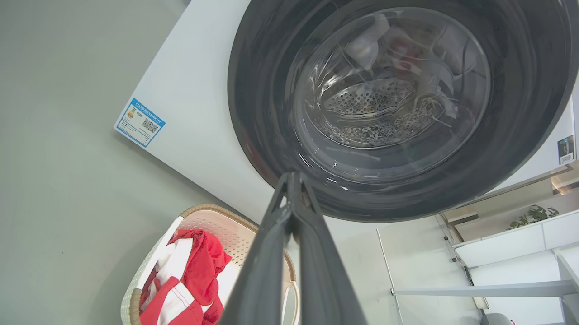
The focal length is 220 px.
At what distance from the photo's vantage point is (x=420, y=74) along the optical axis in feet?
1.12

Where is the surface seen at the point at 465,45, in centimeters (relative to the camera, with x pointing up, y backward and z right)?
(17.7, -29.3, 24.1)

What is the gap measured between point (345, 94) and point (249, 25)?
0.19 meters

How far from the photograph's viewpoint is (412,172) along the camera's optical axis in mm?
431

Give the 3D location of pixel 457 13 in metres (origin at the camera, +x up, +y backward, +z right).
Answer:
(0.202, -0.265, 0.211)

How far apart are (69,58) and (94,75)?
1.94 inches

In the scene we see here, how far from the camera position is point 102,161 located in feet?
1.33

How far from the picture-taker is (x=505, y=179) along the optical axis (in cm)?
37.8

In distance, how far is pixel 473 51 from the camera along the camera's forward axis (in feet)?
0.96

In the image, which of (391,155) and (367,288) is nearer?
(391,155)

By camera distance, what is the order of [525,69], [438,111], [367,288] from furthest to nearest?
[367,288]
[438,111]
[525,69]

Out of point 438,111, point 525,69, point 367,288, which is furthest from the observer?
point 367,288

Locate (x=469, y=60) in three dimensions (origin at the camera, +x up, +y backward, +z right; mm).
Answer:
(161, -303, 255)

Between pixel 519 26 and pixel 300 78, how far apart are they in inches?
10.91

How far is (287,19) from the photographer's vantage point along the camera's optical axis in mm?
283

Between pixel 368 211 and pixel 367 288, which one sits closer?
pixel 368 211

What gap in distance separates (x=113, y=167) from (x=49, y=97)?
162mm

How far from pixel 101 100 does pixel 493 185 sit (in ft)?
2.55

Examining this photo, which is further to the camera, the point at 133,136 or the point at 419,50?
the point at 133,136

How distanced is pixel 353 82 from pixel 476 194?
31.4 centimetres

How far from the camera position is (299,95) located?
36.7 centimetres

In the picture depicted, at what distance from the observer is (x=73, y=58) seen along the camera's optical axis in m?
0.42

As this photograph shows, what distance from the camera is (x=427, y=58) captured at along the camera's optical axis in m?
0.32
